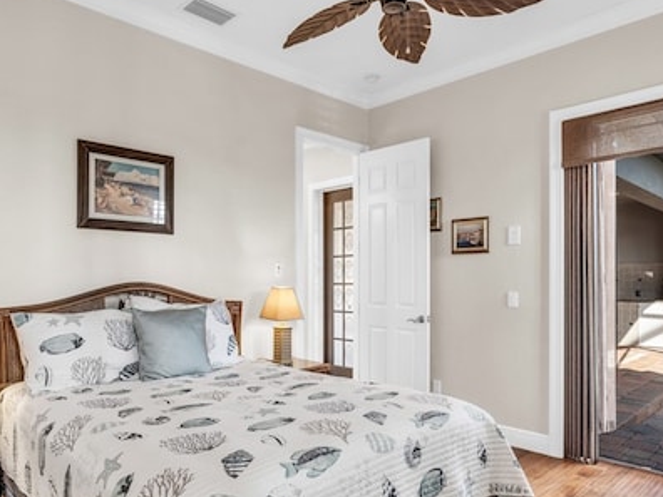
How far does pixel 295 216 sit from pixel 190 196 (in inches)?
38.1

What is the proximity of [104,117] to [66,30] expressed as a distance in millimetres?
514

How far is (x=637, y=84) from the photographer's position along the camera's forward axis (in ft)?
10.8

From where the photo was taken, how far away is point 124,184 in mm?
3174

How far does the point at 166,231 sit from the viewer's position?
336cm

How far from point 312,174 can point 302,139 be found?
183 cm

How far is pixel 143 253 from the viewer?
3251 mm

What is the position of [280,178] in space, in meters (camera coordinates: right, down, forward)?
(-0.42, -0.56, 4.13)

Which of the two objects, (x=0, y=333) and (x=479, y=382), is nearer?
(x=0, y=333)

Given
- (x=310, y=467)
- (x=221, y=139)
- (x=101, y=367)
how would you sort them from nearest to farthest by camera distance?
(x=310, y=467)
(x=101, y=367)
(x=221, y=139)

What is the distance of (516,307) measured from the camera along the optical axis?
373 centimetres

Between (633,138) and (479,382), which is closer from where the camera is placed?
(633,138)

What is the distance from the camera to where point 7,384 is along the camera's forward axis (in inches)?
101

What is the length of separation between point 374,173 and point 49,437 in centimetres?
331

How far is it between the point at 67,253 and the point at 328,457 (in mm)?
2170

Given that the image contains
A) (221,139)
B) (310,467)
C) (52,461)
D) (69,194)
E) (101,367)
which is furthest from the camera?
(221,139)

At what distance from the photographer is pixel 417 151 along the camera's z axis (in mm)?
4155

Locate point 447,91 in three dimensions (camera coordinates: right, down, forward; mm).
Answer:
(949, -1279, 4257)

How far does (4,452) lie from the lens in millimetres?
2390

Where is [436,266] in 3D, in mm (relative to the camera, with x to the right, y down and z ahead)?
(870, 163, 4239)

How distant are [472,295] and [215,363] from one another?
2.11 meters

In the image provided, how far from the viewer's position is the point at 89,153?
3.04m

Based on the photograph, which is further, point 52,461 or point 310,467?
point 52,461
